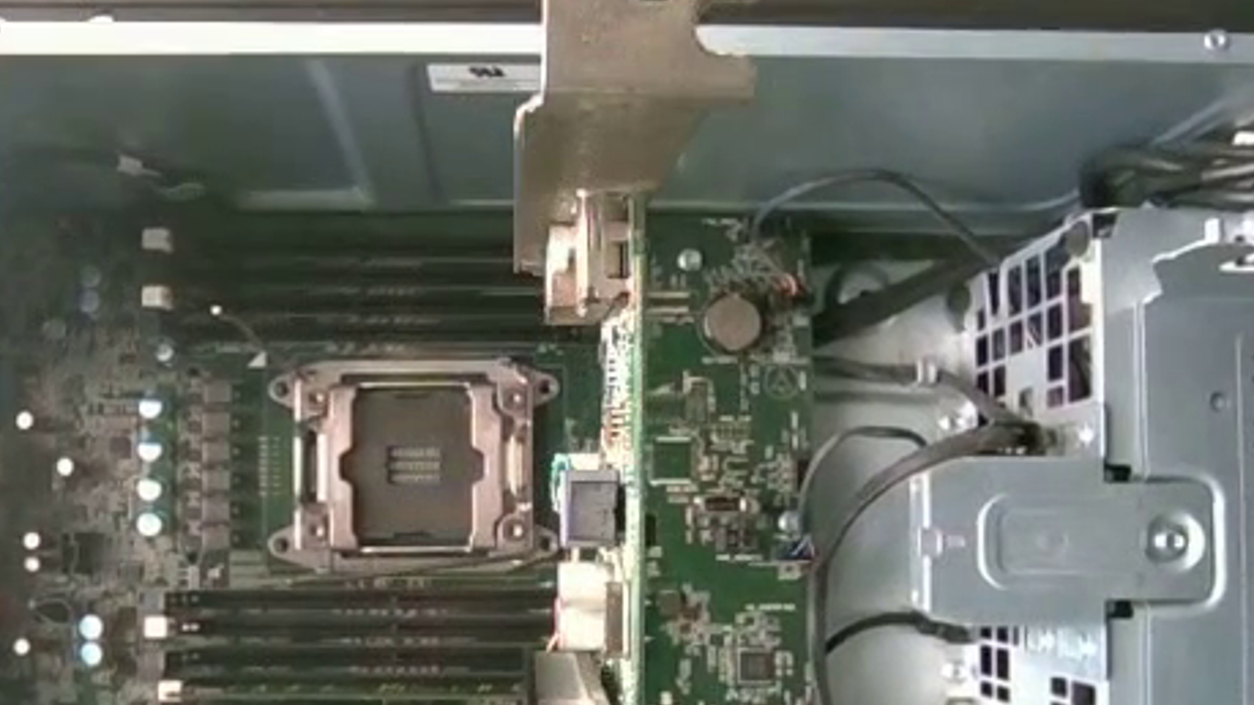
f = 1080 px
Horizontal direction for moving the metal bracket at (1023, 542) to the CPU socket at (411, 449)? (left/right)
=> left
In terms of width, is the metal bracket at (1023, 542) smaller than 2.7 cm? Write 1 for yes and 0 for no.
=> 0
